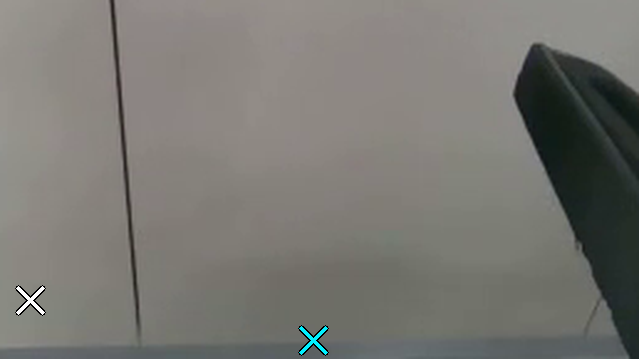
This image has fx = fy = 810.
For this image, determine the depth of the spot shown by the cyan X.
75.0 centimeters.

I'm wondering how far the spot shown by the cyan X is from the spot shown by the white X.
25.5 centimeters.

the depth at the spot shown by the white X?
66.1 centimeters.

